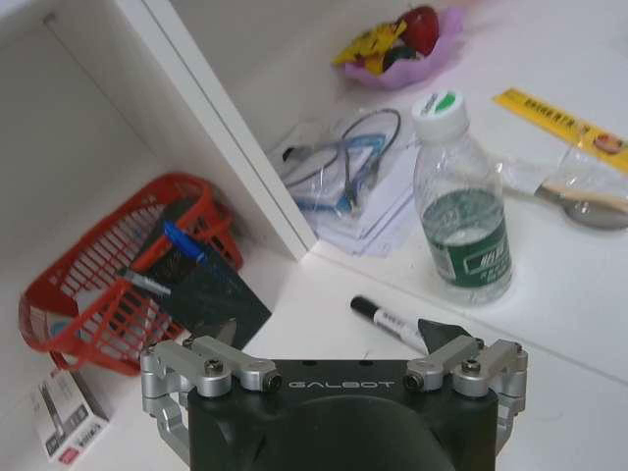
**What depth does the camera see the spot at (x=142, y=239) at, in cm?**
About 55.7 cm

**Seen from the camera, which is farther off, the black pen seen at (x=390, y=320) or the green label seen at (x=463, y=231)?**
The black pen

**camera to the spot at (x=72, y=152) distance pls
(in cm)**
About 48.9 cm

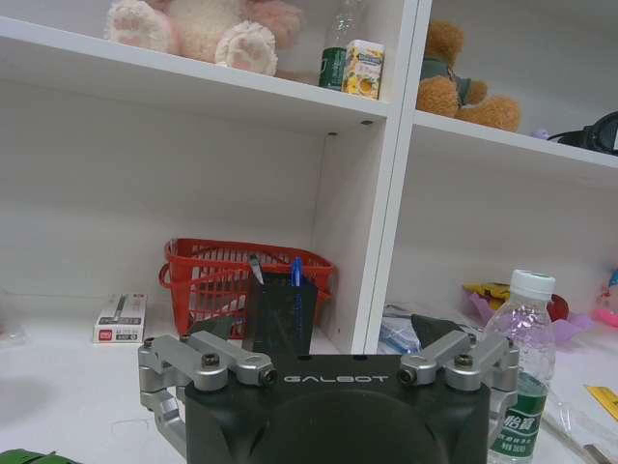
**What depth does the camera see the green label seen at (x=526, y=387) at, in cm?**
About 30.4 cm

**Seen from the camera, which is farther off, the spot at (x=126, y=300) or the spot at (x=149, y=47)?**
The spot at (x=126, y=300)

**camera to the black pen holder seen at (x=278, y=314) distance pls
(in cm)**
About 44.6 cm

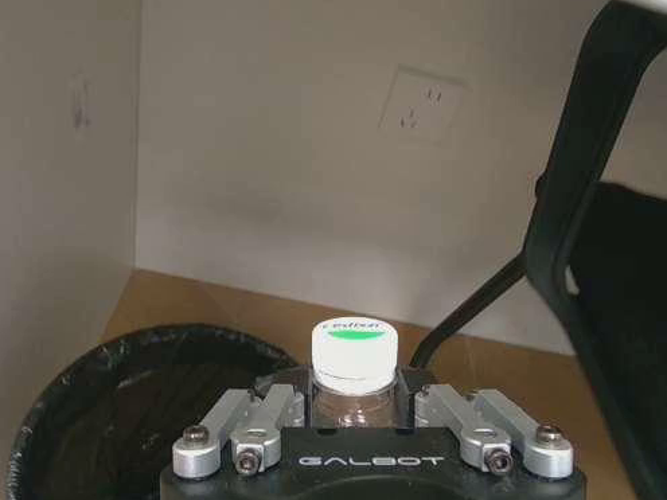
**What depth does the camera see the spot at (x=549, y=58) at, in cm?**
About 64.2 cm

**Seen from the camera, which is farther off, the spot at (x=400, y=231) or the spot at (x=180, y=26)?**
The spot at (x=400, y=231)

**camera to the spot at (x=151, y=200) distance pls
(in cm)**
About 76.4 cm

